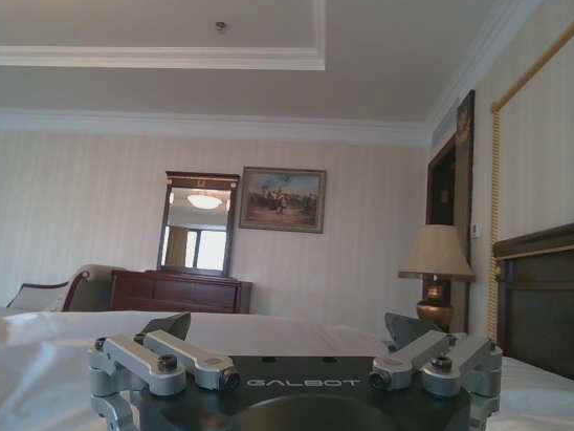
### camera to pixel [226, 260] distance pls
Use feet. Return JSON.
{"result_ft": 12.1}

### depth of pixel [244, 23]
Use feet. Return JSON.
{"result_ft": 8.8}

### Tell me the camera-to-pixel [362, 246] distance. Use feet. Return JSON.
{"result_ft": 12.0}

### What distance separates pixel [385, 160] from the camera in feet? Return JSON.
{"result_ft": 12.4}

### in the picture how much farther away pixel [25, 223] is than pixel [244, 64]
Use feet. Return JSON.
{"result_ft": 3.1}

